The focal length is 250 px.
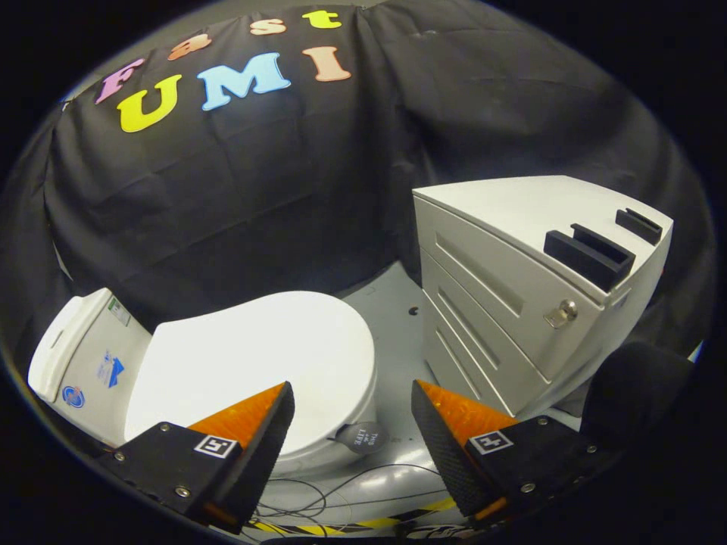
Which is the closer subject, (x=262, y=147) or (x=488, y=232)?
(x=488, y=232)

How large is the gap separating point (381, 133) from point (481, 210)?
97.3 cm

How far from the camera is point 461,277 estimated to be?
34.8 centimetres

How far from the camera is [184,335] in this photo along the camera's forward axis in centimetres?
35.9

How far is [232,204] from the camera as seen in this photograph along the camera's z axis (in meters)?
0.874

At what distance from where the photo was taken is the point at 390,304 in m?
0.999

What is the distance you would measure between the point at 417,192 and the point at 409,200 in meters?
0.764

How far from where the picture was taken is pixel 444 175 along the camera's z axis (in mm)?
944

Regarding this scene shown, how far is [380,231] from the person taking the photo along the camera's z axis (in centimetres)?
124.3

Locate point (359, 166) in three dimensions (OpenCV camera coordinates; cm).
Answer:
(-1.5, -55.9, 104.2)

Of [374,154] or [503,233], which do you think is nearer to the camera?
[503,233]

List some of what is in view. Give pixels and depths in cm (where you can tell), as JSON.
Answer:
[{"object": "cabinet", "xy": [507, 303], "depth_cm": 24.5}, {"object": "lock", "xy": [562, 312], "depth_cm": 15.8}, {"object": "lid", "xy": [258, 352], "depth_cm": 31.6}, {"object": "floor", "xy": [394, 317], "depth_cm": 92.5}, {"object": "toilet", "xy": [228, 379], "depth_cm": 27.2}, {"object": "small dark round tag", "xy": [366, 436]}]

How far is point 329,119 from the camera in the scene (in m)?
0.884

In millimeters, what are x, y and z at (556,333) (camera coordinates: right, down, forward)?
(175, 60, 167)

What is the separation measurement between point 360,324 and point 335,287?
0.931 meters

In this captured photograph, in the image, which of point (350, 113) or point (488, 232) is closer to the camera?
point (488, 232)

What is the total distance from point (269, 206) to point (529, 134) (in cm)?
101.6

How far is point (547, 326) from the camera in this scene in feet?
0.593
